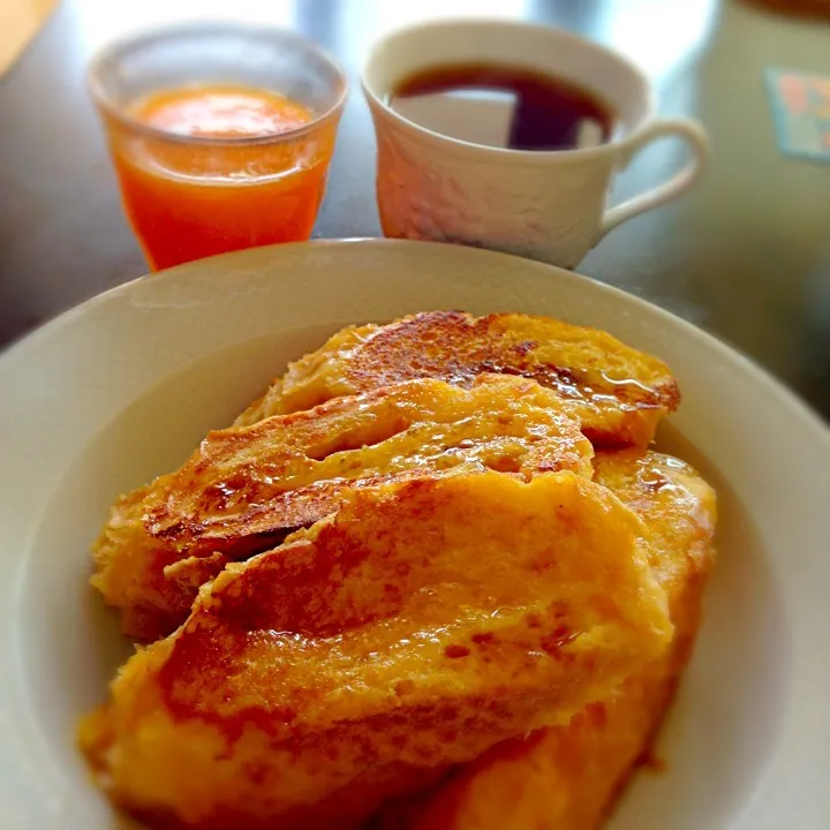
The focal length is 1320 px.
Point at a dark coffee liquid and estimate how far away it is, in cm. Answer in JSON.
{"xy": [505, 107], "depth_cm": 44.9}
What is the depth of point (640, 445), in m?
0.36
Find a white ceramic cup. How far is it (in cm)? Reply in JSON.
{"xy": [510, 176], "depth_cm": 39.0}
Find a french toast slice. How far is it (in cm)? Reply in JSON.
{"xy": [314, 478], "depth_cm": 33.8}
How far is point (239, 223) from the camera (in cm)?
40.7
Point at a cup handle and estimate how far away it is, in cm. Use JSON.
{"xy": [673, 182], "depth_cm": 42.9}
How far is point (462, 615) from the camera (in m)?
0.31
